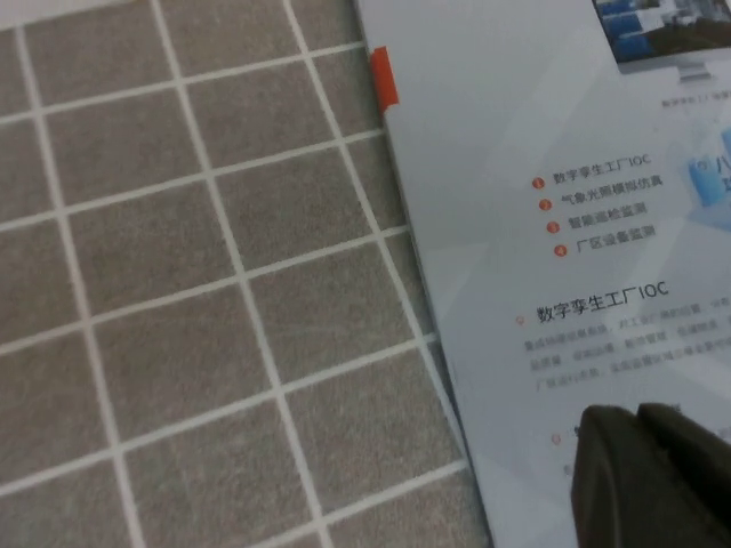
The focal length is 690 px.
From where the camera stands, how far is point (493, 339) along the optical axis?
0.24 metres

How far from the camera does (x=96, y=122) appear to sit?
266mm

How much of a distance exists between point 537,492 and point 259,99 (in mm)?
180

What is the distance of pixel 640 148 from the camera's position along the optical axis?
268mm

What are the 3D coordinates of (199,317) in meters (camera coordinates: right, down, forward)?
(-0.056, 0.012, 0.241)

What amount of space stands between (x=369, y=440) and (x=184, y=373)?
0.217ft

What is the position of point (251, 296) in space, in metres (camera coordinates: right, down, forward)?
(-0.039, 0.005, 0.246)

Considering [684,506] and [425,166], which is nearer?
[684,506]

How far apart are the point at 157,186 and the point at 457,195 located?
0.367 feet

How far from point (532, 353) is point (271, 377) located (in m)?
0.09

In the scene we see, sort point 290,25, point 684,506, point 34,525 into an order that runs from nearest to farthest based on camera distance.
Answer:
point 684,506
point 34,525
point 290,25

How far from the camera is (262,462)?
8.83 inches

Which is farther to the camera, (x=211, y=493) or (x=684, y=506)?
(x=211, y=493)

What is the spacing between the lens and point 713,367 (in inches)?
9.52

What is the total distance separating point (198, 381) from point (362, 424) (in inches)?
2.25

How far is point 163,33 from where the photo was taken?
280 mm

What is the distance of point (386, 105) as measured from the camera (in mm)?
267

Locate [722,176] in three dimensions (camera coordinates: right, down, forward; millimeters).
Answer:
(139, -41, 267)

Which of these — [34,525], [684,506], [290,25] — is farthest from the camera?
[290,25]

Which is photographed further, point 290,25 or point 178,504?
point 290,25

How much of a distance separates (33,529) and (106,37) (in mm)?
185

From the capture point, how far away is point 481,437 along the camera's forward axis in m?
0.23

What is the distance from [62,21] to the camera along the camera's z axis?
0.898 ft
